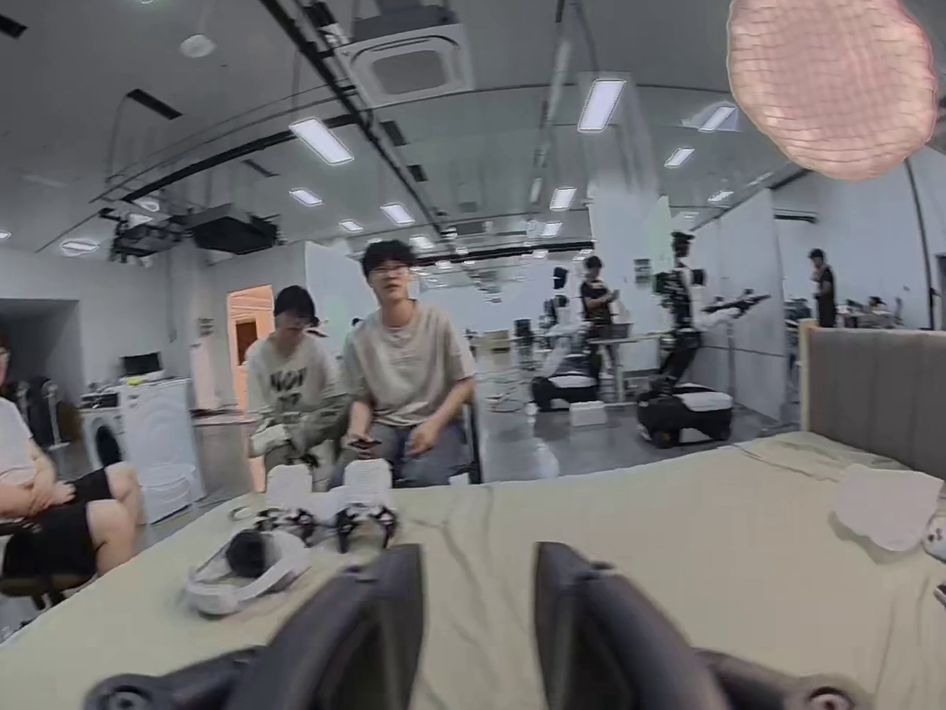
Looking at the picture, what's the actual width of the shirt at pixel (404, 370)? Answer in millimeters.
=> My estimate is 502 millimeters.
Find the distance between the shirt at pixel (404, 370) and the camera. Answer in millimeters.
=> Around 1616 millimeters.
